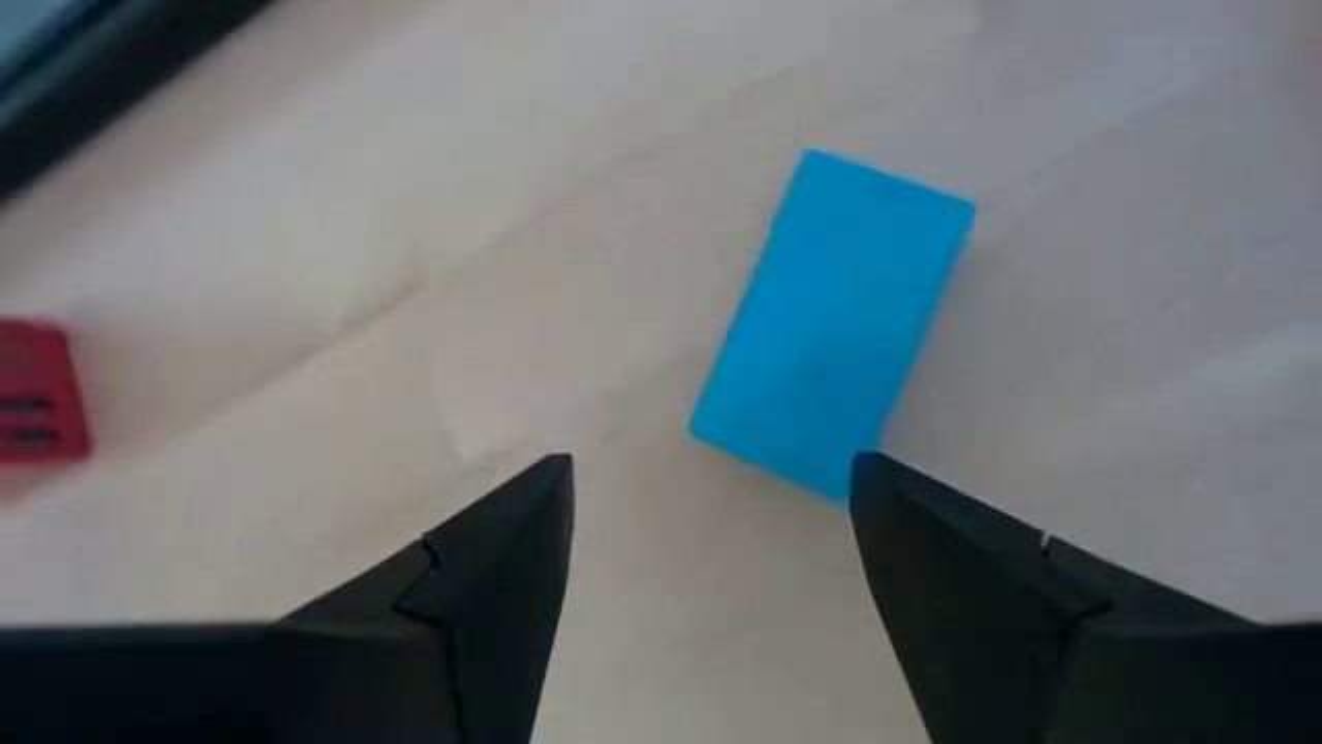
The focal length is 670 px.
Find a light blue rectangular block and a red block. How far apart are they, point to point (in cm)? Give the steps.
Light blue rectangular block: at (870, 230), depth ≈ 12.8 cm
Red block: at (44, 420), depth ≈ 19.0 cm
Gap in the image plane ≈ 22.0 cm
Depth gap = 19.0 - 12.8 = 6.2 cm
Straight-line distance = √(gap in the image plane² + depth gap²) = √(22.0² + 6.2²) = 22.9 cm
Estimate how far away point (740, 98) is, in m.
0.153
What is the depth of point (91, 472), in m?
0.200
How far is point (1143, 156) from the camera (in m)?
0.131
